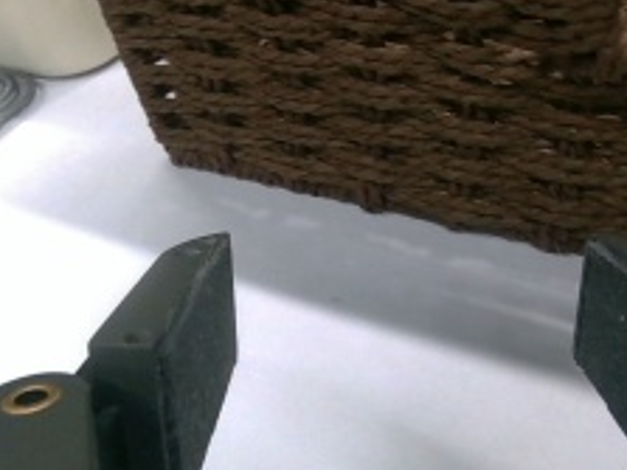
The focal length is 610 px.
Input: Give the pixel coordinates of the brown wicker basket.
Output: column 496, row 63
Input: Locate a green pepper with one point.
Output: This photo doesn't show any green pepper.
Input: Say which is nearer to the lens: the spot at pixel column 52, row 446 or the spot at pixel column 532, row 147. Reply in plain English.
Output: Between the spot at pixel column 532, row 147 and the spot at pixel column 52, row 446, the nearer to the camera turns out to be the spot at pixel column 52, row 446.
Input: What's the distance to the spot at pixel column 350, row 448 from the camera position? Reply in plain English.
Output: From the viewpoint of this photo, the spot at pixel column 350, row 448 is 13.4 centimetres away.
